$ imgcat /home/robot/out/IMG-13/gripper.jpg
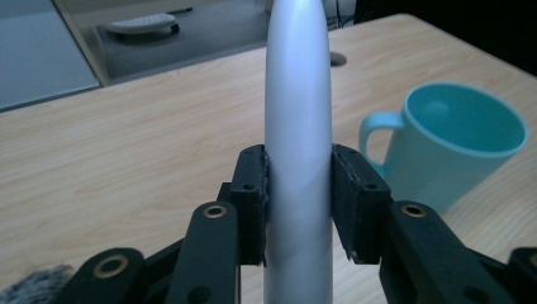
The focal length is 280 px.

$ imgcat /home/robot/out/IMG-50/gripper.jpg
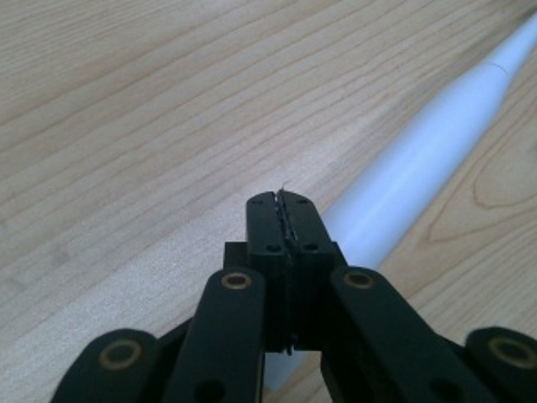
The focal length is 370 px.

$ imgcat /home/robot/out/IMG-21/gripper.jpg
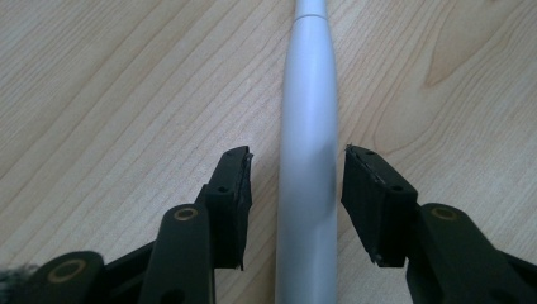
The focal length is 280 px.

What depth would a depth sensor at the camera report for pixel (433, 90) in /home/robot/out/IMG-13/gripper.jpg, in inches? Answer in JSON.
{"result_in": 9.8}
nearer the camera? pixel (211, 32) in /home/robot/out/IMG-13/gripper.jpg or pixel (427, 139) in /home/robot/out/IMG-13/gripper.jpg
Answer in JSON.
{"result": "pixel (427, 139) in /home/robot/out/IMG-13/gripper.jpg"}
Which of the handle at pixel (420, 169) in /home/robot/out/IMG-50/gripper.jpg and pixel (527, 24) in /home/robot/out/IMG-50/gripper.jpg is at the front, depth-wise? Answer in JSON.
{"result": "handle at pixel (420, 169) in /home/robot/out/IMG-50/gripper.jpg"}
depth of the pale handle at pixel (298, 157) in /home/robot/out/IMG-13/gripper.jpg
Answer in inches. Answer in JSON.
{"result_in": 3.5}
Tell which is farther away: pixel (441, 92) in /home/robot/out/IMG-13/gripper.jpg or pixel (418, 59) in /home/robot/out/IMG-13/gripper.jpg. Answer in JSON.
{"result": "pixel (418, 59) in /home/robot/out/IMG-13/gripper.jpg"}
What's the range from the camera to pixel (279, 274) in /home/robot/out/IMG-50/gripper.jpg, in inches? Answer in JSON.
{"result_in": 3.1}
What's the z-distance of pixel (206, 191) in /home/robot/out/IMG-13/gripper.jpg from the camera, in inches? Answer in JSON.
{"result_in": 11.2}
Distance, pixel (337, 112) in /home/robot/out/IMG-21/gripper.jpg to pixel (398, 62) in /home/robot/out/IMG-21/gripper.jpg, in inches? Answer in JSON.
{"result_in": 1.7}
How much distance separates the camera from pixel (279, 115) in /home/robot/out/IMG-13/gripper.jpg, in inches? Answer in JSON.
{"result_in": 3.6}
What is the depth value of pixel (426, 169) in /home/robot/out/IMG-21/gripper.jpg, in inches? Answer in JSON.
{"result_in": 5.1}
